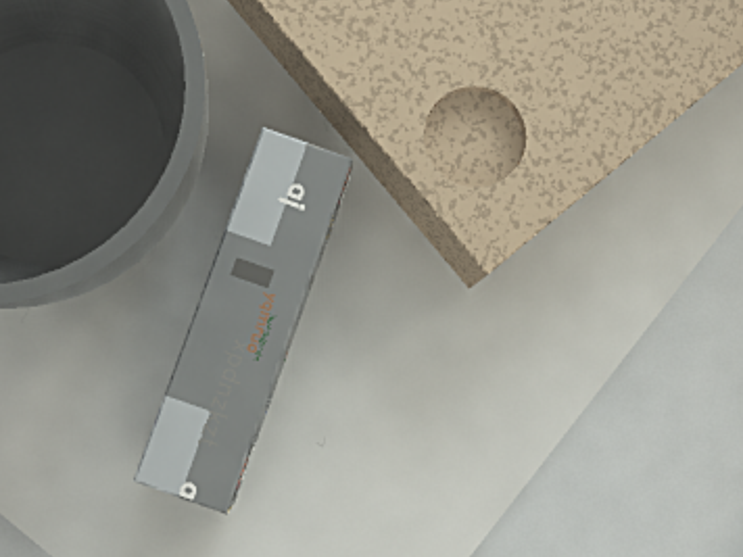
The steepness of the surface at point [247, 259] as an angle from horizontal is 0 degrees.
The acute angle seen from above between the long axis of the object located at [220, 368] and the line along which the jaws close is 70 degrees.
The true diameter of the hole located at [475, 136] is 3 centimetres.
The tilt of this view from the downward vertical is 8 degrees.
